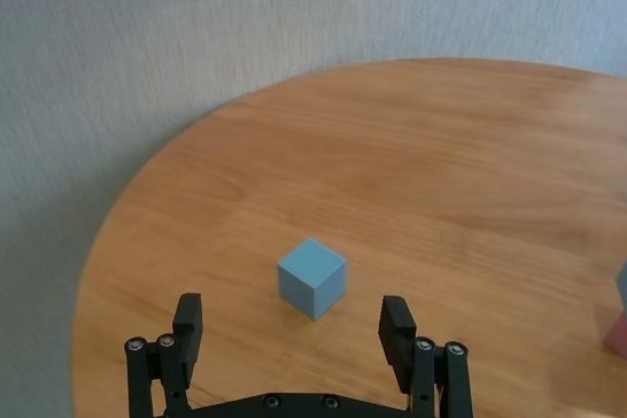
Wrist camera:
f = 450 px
| the matte light blue cube at <312, 270> breadth (mm) | 44 |
| the matte light blue cube at <312, 270> observed depth (mm) | 263 |
